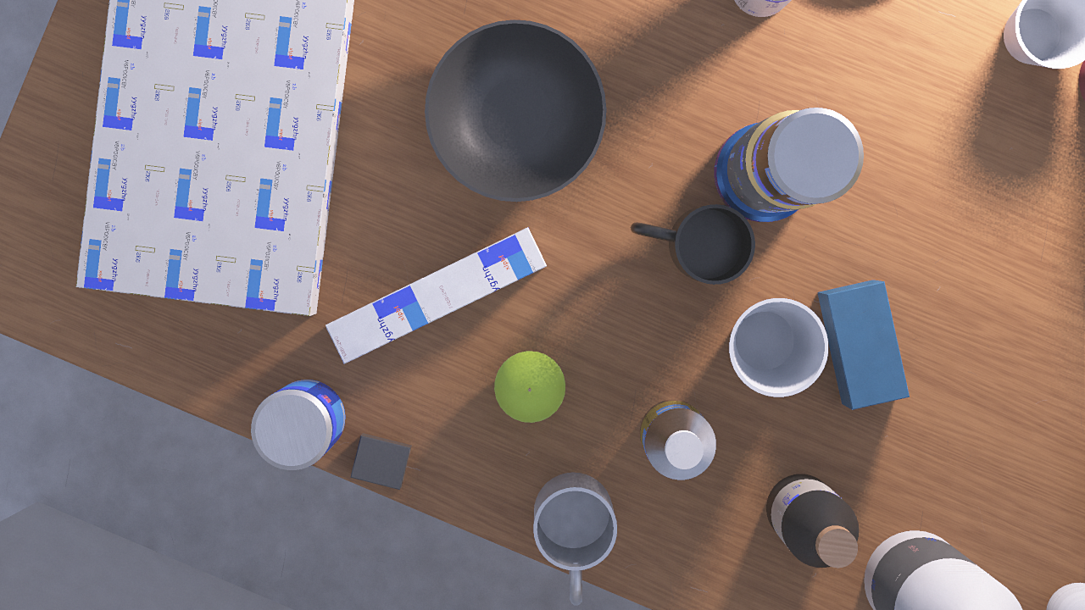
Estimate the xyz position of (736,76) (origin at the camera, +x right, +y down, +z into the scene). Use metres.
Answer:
(0.167, -0.198, 1.802)

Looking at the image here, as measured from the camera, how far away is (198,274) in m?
1.753

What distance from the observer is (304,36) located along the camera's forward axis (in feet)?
5.729

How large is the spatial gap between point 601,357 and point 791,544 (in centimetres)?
25.1

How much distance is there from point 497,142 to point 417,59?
100 millimetres

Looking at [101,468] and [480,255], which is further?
[101,468]

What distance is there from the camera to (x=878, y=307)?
1.747 m

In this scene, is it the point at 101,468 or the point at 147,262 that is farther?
the point at 101,468

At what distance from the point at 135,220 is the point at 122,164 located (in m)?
0.048

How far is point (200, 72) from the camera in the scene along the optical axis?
5.732ft

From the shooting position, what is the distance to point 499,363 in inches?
71.30

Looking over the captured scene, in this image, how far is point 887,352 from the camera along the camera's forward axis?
1.748m

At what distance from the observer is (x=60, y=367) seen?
2.750 meters

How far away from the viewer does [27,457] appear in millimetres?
2754

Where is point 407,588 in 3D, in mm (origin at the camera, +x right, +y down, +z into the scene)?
(-179, 376, 2760)

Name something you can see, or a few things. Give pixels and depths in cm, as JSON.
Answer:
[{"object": "block", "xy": [863, 344], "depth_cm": 174.8}, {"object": "can", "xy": [297, 424], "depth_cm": 169.0}]

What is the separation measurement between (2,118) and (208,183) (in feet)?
3.565

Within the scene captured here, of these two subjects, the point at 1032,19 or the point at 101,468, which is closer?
the point at 1032,19
